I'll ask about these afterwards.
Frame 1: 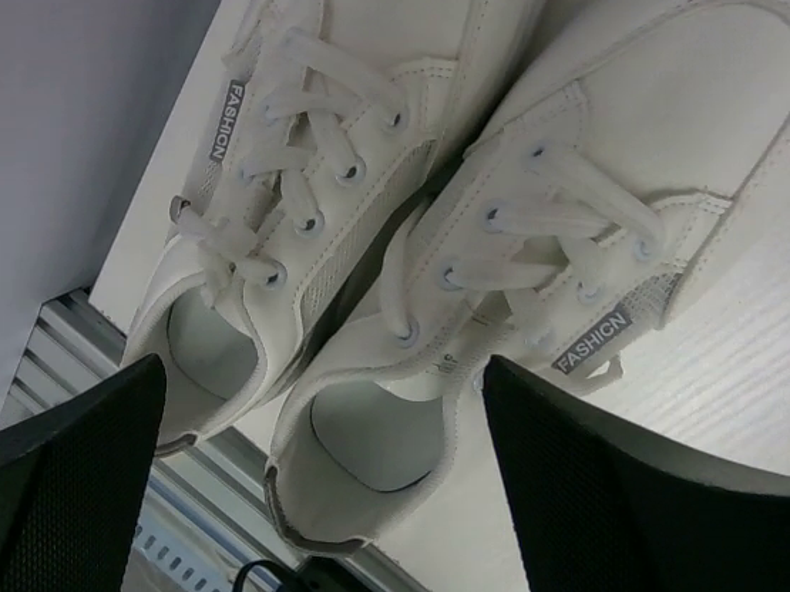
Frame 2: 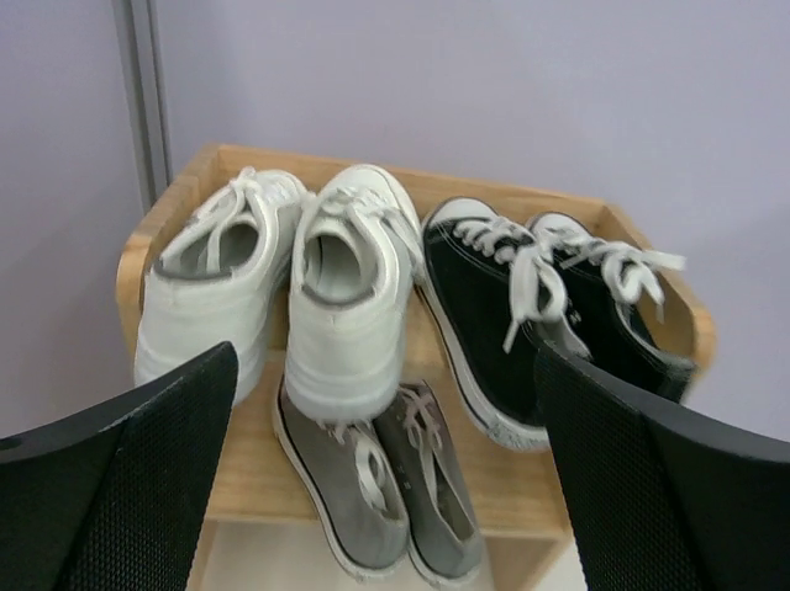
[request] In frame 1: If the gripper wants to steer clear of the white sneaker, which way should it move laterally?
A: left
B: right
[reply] A
